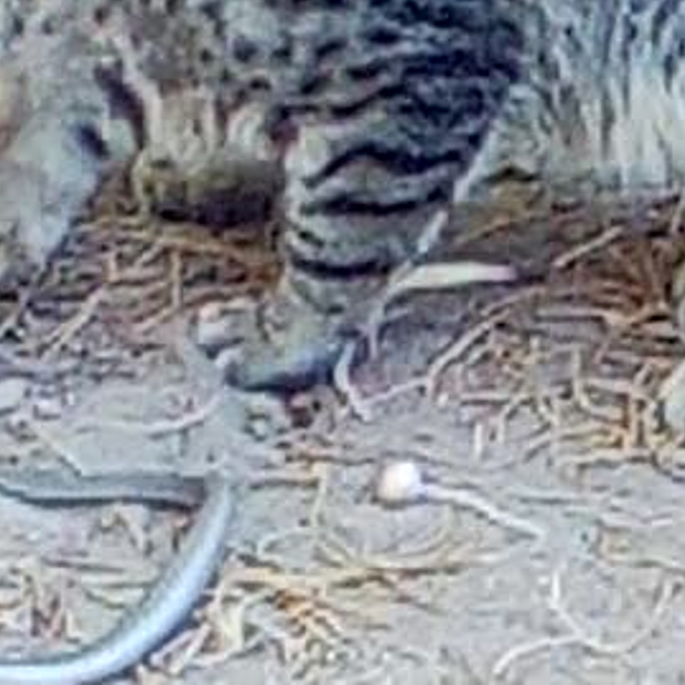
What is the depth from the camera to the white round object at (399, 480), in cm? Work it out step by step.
Edge pixels: (374, 487), (425, 487)
Physical size parallel to the image plane ≈ 4.5 cm
Apparent size = 425 - 374 = 51 px
Focal length ≈ 3220 px
Distance from the camera = focal length × physical size / apparent size = 3220 × 4.5 / 51 = 284.1 cm
